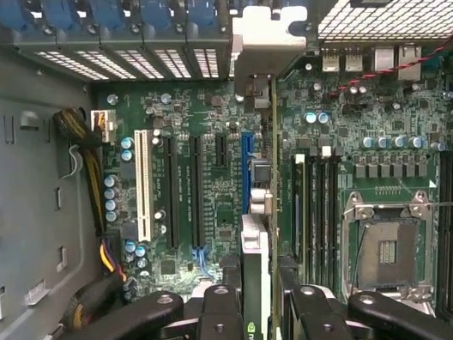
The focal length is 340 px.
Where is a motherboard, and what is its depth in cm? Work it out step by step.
Location: (368, 142)
Edge pixels: (105, 178), (442, 184)
Size in the image = √((442 − 105)² + (184 − 178)²) = 337 px
Actual size ≈ 27.2 cm
Depth = focal length × actual size ÷ size in the image = 340 × 27.2 ÷ 337 = 27.4 cm
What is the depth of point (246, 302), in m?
0.133
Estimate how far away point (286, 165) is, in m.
0.271
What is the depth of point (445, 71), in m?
0.270
